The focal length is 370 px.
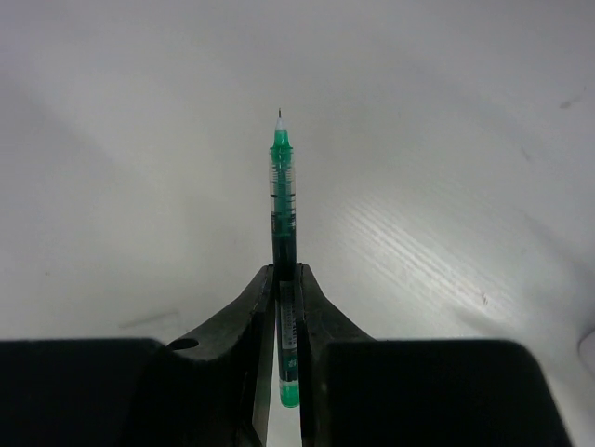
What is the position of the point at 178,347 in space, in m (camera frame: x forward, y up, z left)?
(0.075, -0.025, 0.025)

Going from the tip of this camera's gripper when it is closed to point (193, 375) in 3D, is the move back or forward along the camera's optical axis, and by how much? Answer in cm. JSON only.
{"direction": "back", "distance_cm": 11.0}

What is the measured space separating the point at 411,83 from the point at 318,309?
0.22 metres

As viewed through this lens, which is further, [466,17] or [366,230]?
[466,17]

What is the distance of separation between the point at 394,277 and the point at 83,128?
23.6 cm

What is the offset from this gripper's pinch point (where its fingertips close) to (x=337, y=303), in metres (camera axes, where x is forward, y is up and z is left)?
(0.089, -0.030, -0.030)

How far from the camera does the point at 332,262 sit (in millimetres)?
242

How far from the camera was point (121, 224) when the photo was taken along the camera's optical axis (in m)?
0.24

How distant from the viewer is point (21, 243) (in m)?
0.24

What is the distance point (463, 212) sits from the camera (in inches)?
9.80

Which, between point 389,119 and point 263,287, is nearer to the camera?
point 263,287

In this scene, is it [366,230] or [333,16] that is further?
[333,16]

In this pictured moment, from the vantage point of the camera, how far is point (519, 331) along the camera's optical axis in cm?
23.7

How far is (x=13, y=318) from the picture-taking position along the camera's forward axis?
23.2cm

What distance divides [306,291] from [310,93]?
18.8cm

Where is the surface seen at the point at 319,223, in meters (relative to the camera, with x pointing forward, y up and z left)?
(0.246, 0.002, -0.013)

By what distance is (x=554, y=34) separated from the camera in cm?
27.2

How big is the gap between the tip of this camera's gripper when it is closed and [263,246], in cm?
9.6

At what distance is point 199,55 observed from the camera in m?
0.26

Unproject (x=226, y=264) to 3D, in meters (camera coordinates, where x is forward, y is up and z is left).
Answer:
(0.241, -0.025, 0.048)

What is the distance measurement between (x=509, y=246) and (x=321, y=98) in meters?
0.16

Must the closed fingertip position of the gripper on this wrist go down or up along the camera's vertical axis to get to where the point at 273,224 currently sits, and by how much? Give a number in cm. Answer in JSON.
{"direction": "up", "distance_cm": 2.0}

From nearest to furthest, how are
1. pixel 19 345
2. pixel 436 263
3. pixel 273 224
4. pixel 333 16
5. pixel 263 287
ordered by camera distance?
pixel 19 345, pixel 263 287, pixel 273 224, pixel 436 263, pixel 333 16

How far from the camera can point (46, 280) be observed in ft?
0.78

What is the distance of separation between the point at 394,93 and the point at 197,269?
0.603 ft

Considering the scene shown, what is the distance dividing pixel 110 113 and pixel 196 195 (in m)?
0.09

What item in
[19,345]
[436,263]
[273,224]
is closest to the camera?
[19,345]
